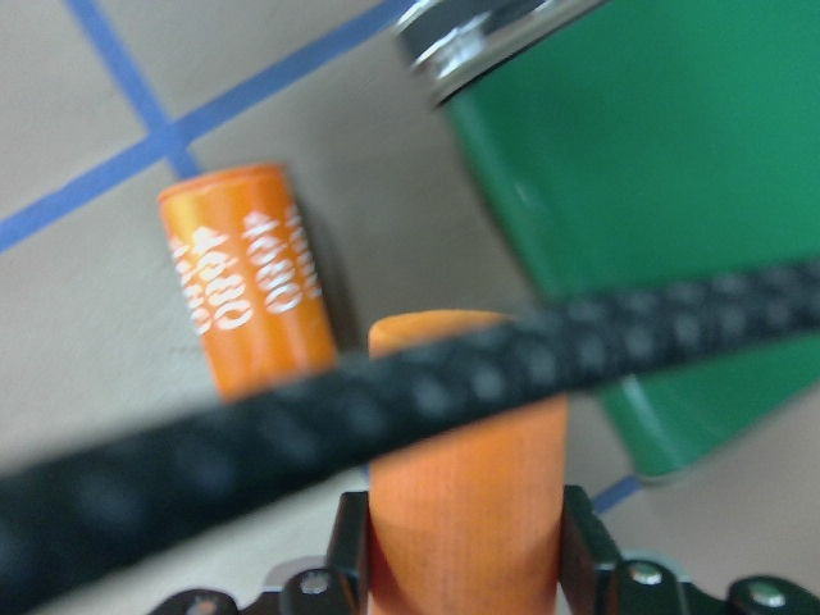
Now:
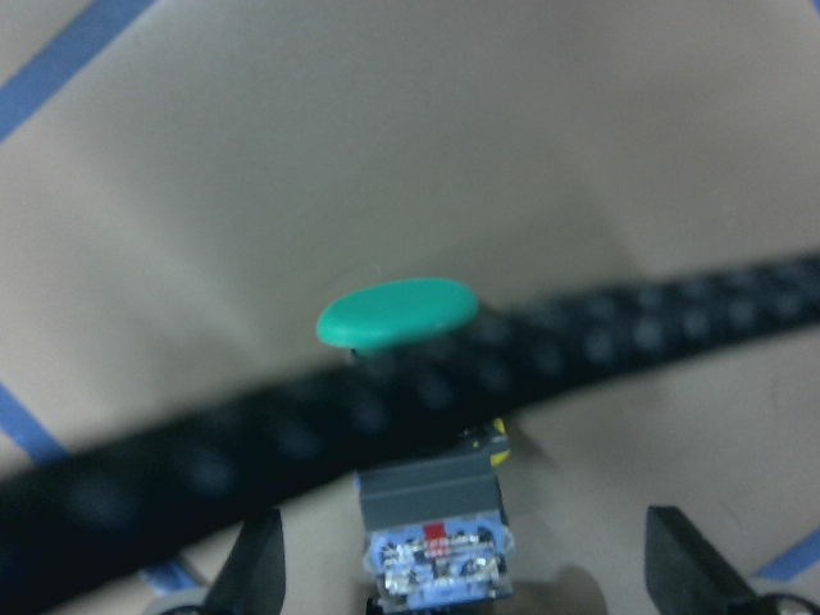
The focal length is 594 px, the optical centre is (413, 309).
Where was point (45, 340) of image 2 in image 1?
out of view
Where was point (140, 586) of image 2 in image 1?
out of view
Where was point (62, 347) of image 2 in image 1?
out of view
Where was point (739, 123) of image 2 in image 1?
out of view
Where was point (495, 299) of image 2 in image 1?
out of view
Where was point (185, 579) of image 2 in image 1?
out of view
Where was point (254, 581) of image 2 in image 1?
on the gripper
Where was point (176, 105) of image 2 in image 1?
out of view
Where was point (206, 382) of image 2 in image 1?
out of view
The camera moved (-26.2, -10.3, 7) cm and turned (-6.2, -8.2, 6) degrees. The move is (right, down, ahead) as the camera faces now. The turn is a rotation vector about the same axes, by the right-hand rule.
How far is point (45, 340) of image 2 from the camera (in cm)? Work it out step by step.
Same point in image 1: out of view, so can't triangulate
Estimated depth ~ 16.4 cm
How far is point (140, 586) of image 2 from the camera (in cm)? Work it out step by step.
Same point in image 1: out of view, so can't triangulate
Estimated depth ~ 17.9 cm
